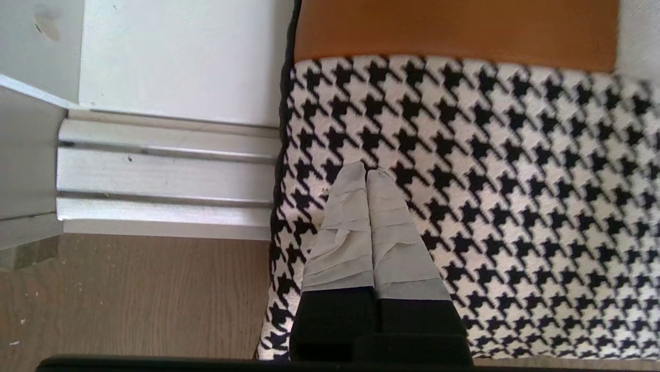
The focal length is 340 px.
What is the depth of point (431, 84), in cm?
20.8
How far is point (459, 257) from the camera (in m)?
0.222
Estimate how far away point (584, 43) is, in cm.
21.8
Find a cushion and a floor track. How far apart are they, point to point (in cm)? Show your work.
Cushion: at (463, 206), depth ≈ 21.6 cm
Floor track: at (164, 176), depth ≈ 28.7 cm
Gap in the image plane ≈ 22.9 cm
Depth gap = 28.7 - 21.6 = 7.1 cm
Total distance = √(gap in the image plane² + depth gap²) = √(22.9² + 7.1²) = 24.0 cm
